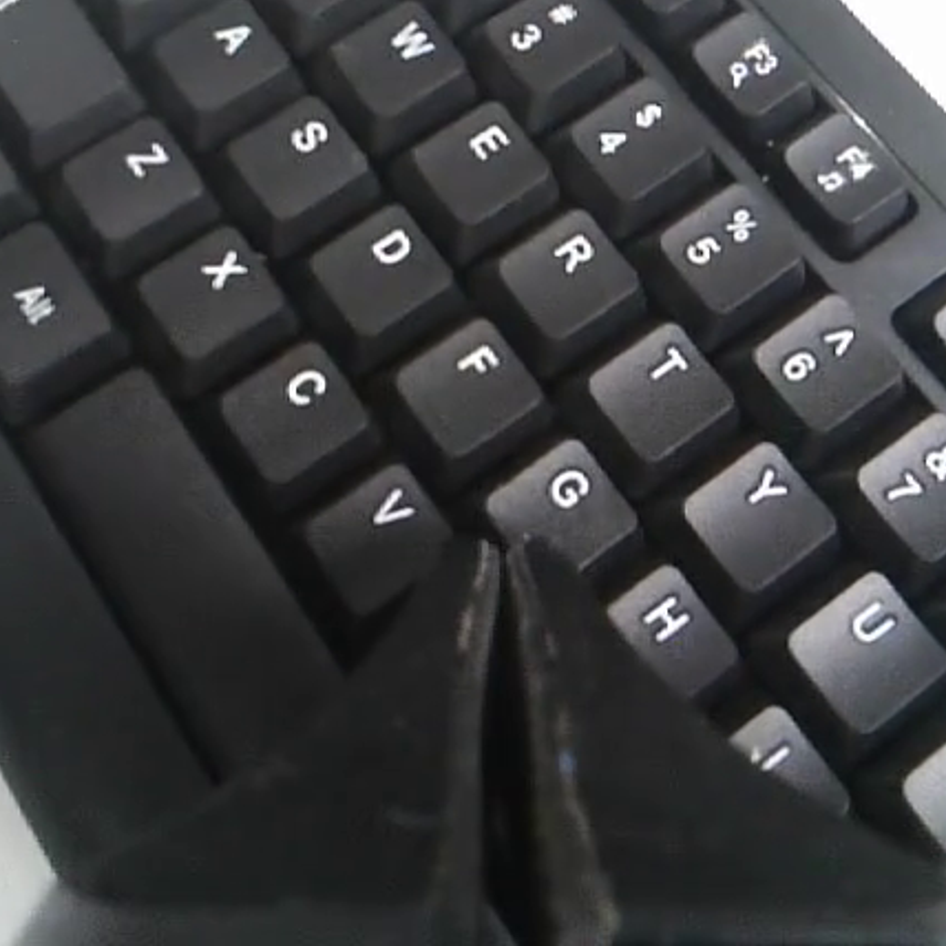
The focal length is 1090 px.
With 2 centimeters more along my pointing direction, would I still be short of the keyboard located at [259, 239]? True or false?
true

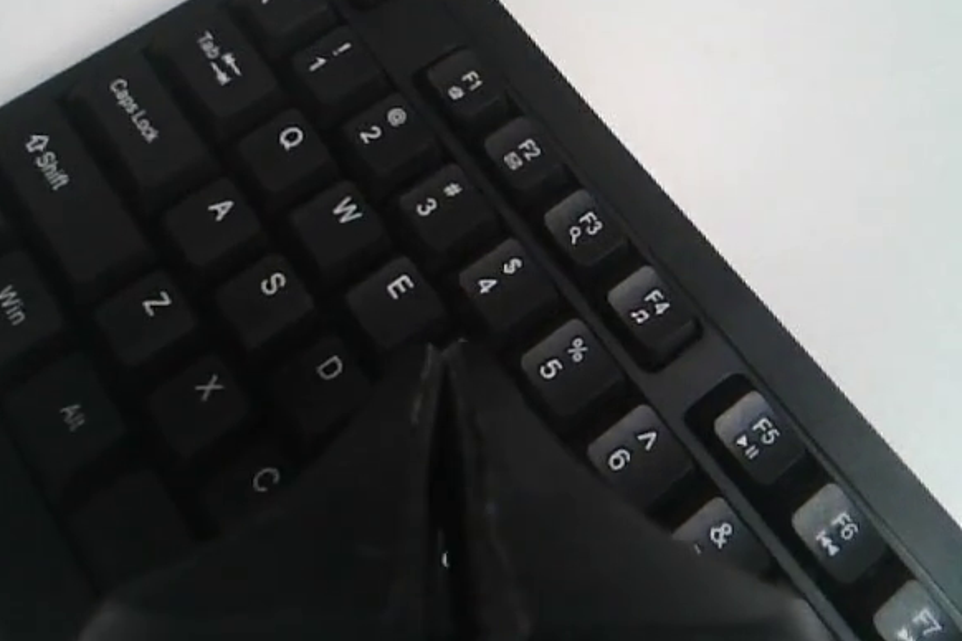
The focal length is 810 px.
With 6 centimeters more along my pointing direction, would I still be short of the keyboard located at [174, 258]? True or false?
false

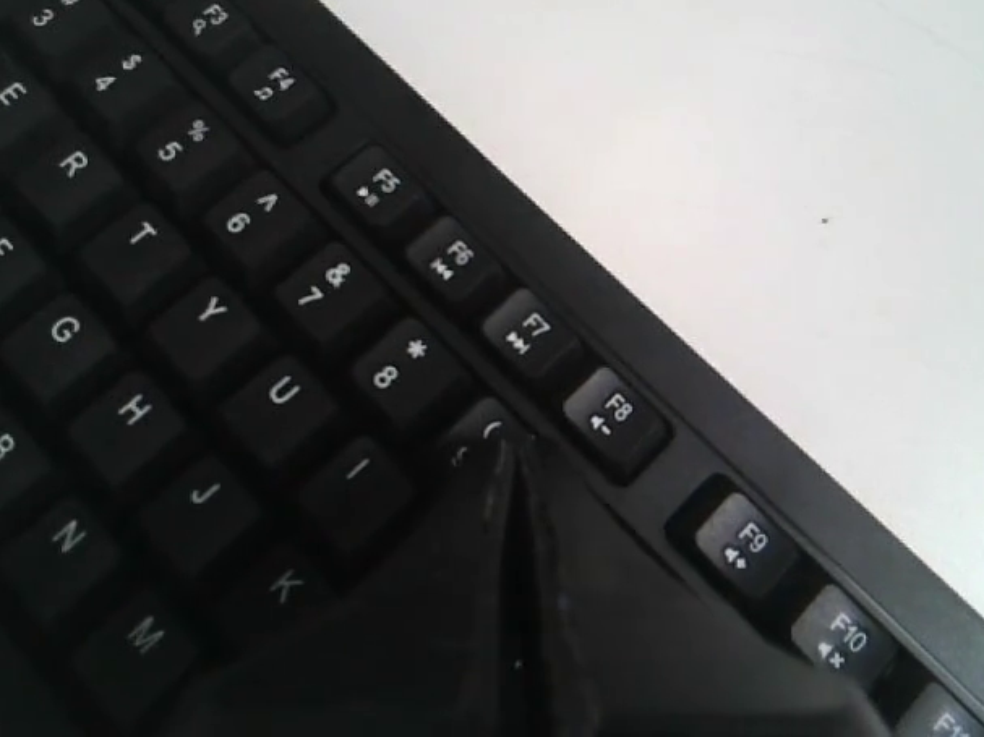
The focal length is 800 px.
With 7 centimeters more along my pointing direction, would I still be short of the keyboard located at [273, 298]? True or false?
false

